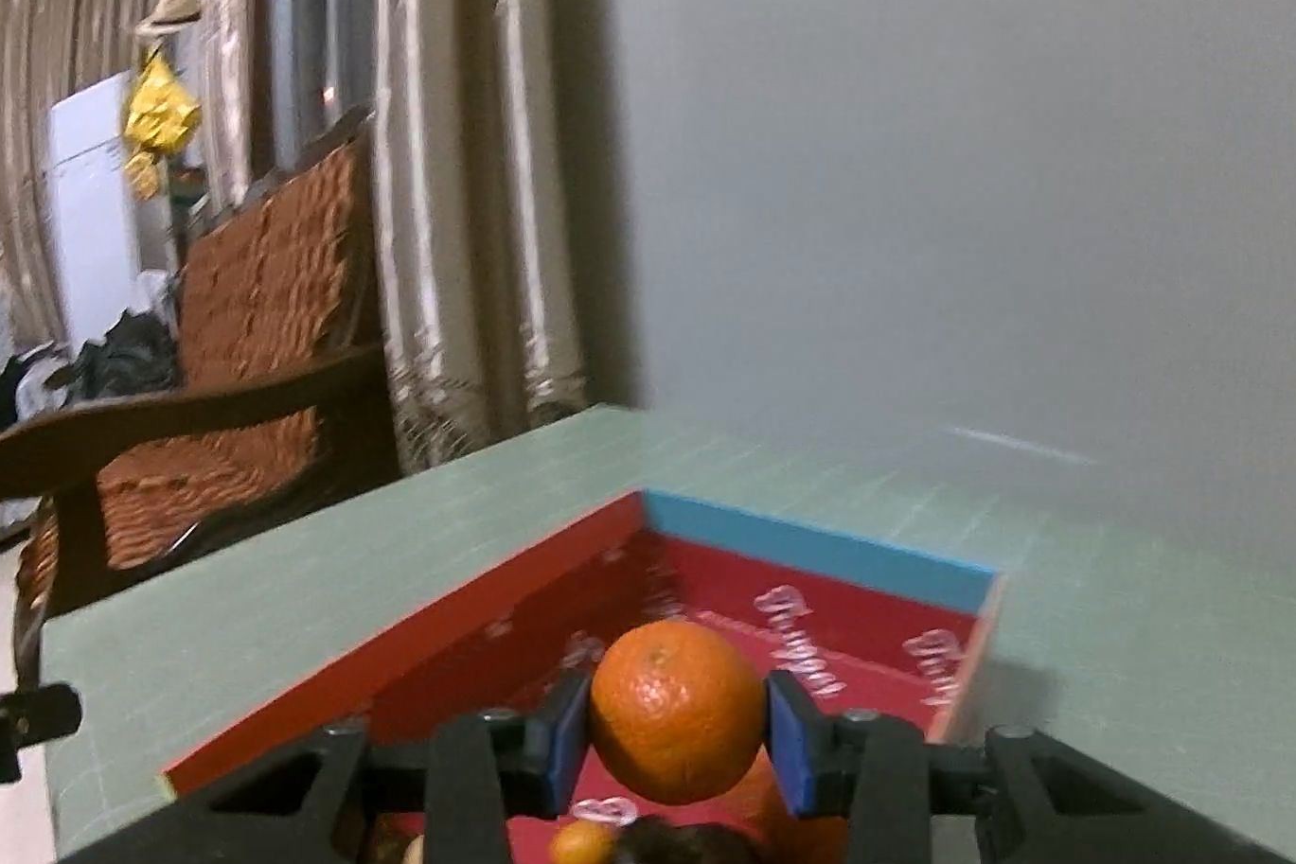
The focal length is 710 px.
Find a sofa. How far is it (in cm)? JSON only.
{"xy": [252, 329], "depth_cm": 107.6}
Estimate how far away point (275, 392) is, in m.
0.674
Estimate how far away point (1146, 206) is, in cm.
34.6
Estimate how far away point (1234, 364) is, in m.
0.337
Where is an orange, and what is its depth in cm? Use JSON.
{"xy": [675, 709], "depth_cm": 11.5}
